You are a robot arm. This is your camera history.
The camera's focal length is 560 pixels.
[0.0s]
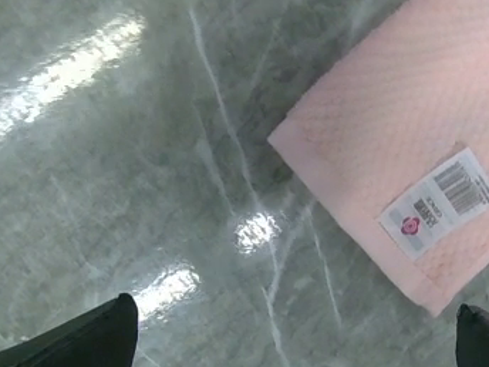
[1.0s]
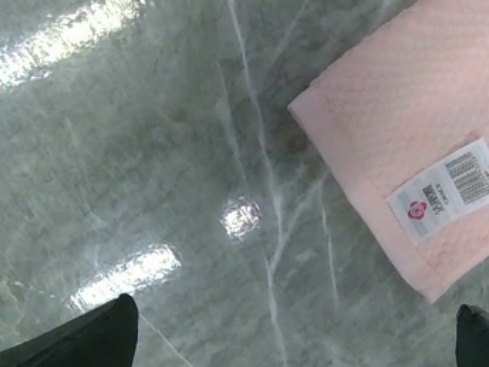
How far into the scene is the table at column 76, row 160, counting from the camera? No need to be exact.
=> Approximately 23 cm
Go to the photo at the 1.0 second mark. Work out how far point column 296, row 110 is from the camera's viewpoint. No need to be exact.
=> Approximately 23 cm
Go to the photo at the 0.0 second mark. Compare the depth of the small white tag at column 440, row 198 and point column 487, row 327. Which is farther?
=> The small white tag at column 440, row 198
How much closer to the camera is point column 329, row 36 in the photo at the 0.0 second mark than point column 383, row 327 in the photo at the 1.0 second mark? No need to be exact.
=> 4 cm
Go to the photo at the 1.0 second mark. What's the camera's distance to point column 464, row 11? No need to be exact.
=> Approximately 23 cm
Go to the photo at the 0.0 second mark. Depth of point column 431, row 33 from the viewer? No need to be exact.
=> Approximately 23 cm
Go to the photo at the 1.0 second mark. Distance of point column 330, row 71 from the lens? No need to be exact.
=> Approximately 23 cm
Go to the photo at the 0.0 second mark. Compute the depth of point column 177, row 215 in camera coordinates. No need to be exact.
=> Approximately 24 cm
